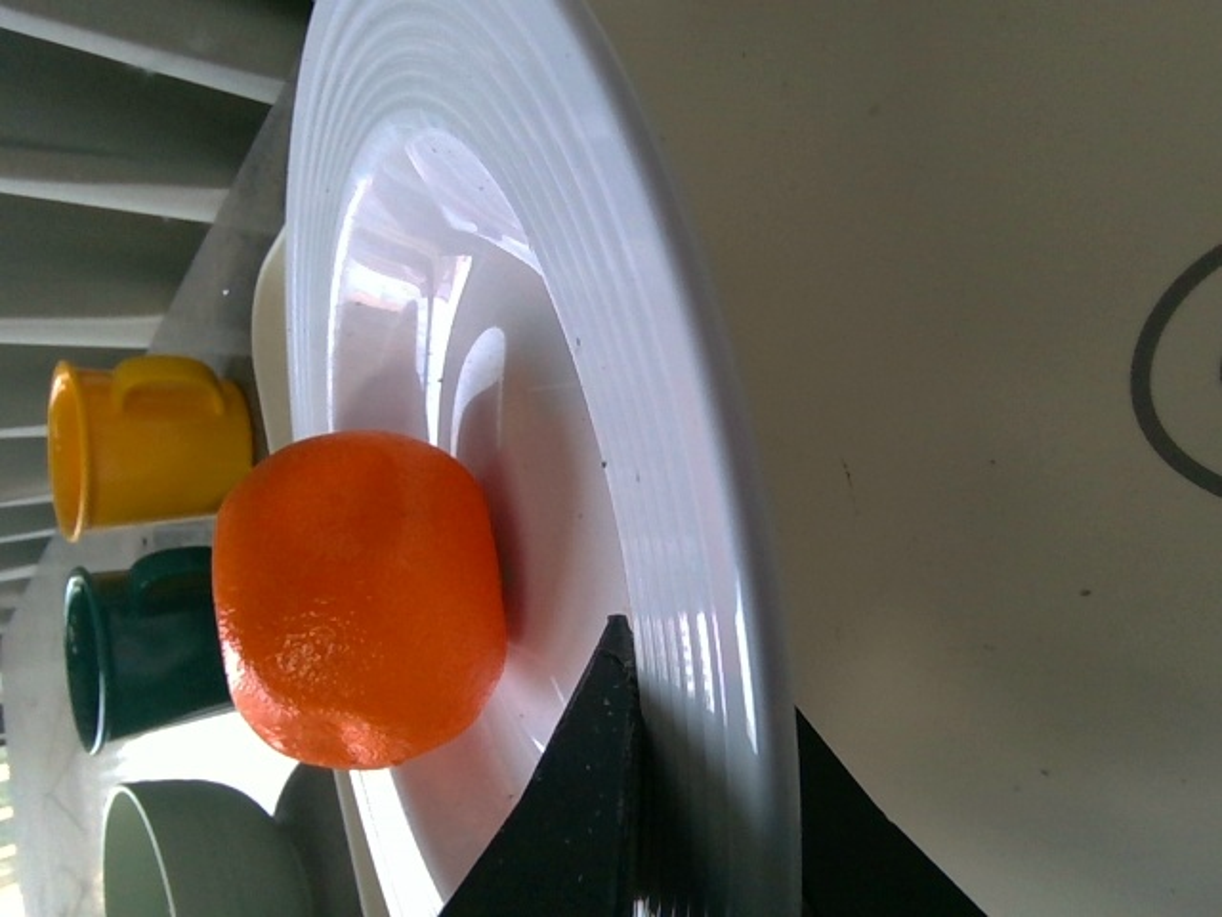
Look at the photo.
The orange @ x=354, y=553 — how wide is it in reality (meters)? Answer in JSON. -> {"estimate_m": 0.051}
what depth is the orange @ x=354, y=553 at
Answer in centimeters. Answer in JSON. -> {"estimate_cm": 13.5}
